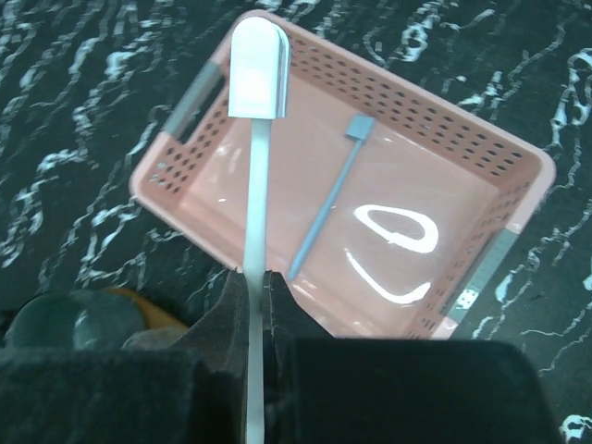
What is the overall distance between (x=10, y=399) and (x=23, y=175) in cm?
55.2

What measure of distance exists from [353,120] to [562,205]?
0.208m

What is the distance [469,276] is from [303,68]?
0.255 metres

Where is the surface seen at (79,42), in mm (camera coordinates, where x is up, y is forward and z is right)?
(231, 492, -278)

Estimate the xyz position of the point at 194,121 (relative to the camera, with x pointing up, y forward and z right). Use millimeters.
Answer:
(105, 413, -106)

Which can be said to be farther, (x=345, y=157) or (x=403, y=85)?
(x=345, y=157)

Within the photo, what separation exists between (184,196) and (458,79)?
1.013ft

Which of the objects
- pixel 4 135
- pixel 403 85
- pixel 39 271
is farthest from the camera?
pixel 4 135

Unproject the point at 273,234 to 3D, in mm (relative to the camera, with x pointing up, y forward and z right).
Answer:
(-13, 415, -24)

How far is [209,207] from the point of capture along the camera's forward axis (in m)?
0.430

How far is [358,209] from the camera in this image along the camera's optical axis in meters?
0.407

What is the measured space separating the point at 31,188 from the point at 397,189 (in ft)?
1.413

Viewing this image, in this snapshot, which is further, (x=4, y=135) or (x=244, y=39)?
(x=4, y=135)

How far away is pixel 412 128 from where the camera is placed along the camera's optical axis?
0.391 meters

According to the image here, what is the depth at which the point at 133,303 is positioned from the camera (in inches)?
15.28

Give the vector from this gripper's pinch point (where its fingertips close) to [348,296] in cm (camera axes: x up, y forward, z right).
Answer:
(-5.4, 24.9, 7.0)

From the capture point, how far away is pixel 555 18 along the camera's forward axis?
414mm

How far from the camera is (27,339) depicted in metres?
0.334

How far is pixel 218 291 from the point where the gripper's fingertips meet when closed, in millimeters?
281

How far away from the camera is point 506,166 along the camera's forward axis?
1.158ft

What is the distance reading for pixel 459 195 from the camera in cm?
39.6

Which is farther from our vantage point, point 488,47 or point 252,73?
point 488,47

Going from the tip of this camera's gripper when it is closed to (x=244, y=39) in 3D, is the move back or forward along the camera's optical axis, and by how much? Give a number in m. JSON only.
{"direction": "back", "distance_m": 0.040}

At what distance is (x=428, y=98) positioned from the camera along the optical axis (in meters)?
0.334

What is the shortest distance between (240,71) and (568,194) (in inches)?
15.12

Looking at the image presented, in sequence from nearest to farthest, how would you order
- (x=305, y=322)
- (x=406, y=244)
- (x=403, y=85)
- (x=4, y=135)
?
(x=305, y=322) < (x=403, y=85) < (x=406, y=244) < (x=4, y=135)

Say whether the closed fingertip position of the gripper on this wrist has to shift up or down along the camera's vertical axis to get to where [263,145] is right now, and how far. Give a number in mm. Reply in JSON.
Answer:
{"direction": "up", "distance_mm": 44}
